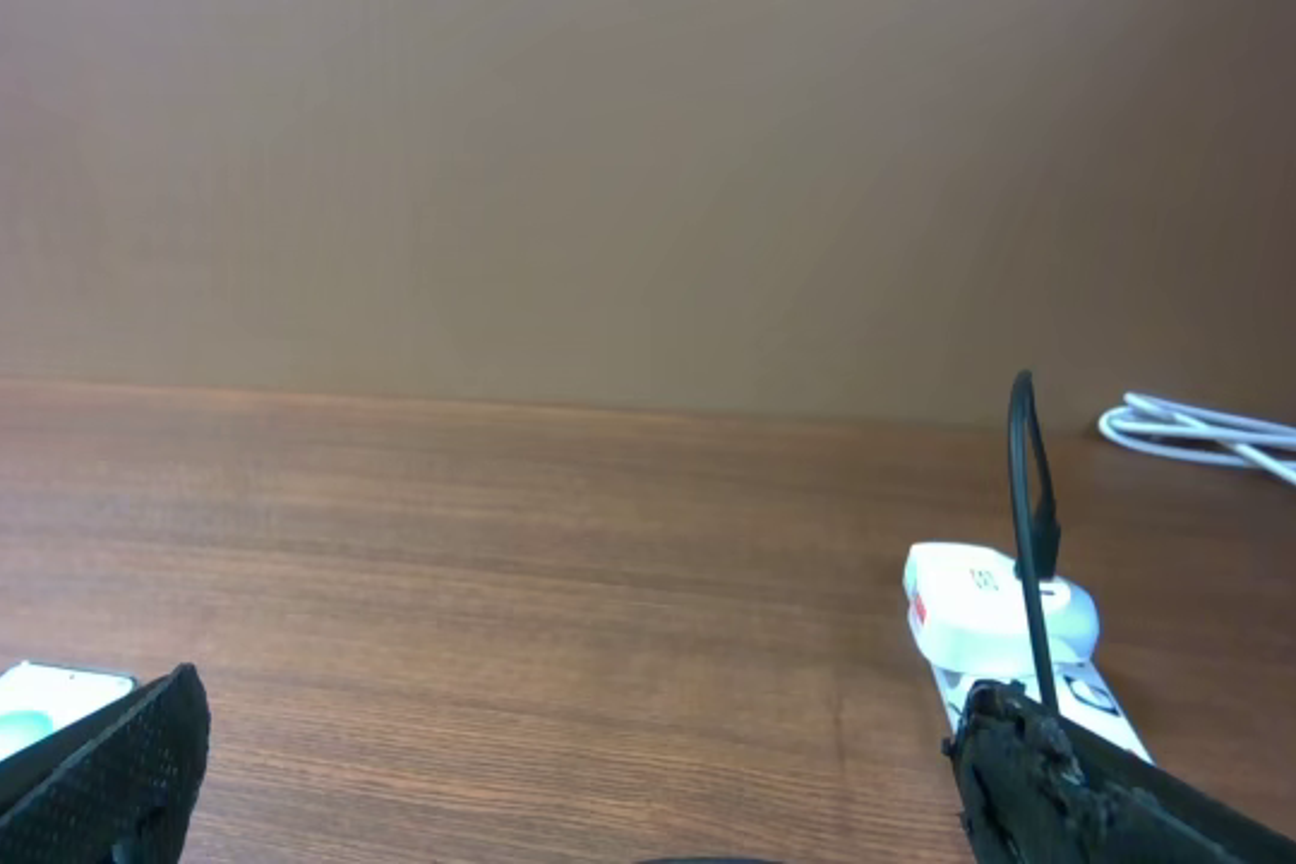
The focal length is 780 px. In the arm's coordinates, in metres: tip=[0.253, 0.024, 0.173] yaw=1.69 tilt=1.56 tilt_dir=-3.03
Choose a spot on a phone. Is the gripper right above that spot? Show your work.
Phone: pixel (39, 697)
Going straight down, the gripper lands: below the picture
Gap right in the picture ≈ -0.240 m
Gap up in the picture ≈ 0.187 m
Picture right, in the arm's axes = (cos(yaw), sin(yaw)) = (cos(1.69), sin(1.69)) = (-0.119, 0.993)
Picture up, in the arm's axes = (-sin(yaw), cos(yaw)) = (-0.993, -0.119)
Move = gap right × picture right + gap up × picture up = -0.240 × (-0.119, 0.993) + 0.187 × (-0.993, -0.119) = (-0.157, -0.261) m
Target = tip + move = (0.253, 0.024) + (-0.157, -0.261) = (0.096, -0.237) m
Length of the move = √((-0.157)² + (-0.261)²) = 0.305 m
Lined up (within 0.02 m)? 0.305 ≥ 0.02, so no
